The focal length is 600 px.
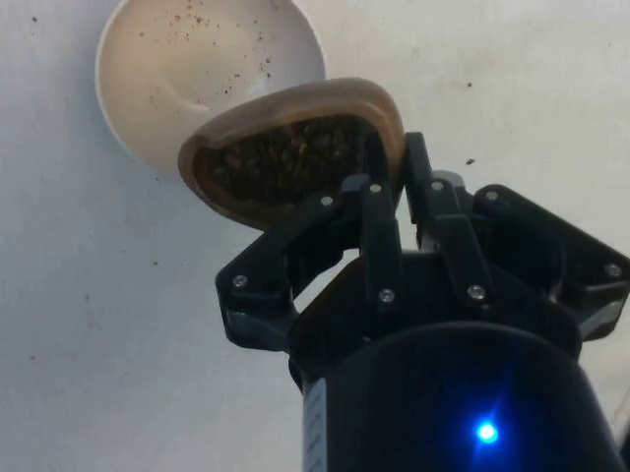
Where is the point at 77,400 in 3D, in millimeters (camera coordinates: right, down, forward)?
(-197, 127, 496)

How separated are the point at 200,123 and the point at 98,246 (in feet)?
0.401

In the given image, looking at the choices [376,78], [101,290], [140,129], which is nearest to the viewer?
[140,129]

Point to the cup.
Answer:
(295, 148)

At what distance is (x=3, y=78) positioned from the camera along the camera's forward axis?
1.154 ft

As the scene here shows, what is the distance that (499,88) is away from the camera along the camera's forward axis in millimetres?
398

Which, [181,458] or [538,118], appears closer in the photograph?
[538,118]

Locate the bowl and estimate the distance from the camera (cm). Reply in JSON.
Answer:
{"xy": [197, 68], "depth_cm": 35.6}

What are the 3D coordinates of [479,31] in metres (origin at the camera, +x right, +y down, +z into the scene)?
(0.101, -0.134, 0.376)

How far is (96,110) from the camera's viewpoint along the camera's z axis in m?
0.370

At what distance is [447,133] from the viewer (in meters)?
0.410

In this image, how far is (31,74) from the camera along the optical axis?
1.158 ft

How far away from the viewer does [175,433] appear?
53.2 centimetres

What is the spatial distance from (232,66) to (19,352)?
0.913 ft

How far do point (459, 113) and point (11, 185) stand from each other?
296mm

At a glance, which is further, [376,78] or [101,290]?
[101,290]

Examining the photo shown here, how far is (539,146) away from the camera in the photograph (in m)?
0.425

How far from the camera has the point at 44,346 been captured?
46.1cm

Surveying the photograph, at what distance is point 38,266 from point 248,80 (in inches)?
7.92
